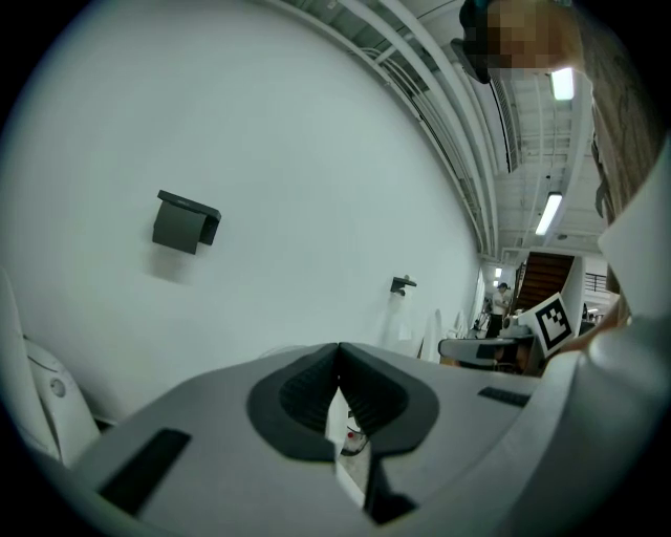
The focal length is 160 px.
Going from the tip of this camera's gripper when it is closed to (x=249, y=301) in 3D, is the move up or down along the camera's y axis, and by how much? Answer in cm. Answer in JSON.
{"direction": "down", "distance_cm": 6.3}

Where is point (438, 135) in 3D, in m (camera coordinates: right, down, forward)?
(1.011, -1.294, 1.113)

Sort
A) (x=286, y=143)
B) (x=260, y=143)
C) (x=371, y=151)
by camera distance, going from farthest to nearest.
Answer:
(x=371, y=151), (x=286, y=143), (x=260, y=143)

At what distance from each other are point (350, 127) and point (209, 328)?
1.099 m

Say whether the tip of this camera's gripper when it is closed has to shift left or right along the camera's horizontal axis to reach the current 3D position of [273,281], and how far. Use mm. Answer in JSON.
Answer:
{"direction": "left", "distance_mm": 233}

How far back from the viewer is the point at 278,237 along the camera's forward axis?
21.77 inches

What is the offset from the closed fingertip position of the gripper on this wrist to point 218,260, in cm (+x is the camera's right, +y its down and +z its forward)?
(-38.0, -7.9, 33.5)

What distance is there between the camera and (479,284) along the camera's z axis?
3.406m

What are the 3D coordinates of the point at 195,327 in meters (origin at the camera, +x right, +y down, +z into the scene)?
(-0.461, 0.197, 0.409)

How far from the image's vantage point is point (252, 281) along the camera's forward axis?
515 mm

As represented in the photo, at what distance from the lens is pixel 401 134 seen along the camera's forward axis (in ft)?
3.018

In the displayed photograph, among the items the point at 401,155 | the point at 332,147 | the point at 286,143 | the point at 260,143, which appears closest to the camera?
the point at 260,143

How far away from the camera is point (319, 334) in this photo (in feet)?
2.283

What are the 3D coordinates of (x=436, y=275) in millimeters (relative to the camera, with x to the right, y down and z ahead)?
(1009, 68, 1421)

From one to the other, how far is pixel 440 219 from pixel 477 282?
341.3 cm

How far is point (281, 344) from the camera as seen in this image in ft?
1.952

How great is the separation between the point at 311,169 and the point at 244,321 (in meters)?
0.644

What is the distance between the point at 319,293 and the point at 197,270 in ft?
1.514

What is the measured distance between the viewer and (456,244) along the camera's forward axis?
70.23 inches

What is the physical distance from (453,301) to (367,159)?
7.229 feet

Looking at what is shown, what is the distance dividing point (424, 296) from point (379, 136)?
1.274m

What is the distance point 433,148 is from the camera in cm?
125.1

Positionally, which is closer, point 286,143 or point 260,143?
point 260,143

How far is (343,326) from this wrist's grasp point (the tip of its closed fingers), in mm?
711

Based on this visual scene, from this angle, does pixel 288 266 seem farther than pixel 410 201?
No

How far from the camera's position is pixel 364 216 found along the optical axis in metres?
0.782

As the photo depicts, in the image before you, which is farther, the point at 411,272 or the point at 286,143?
the point at 411,272
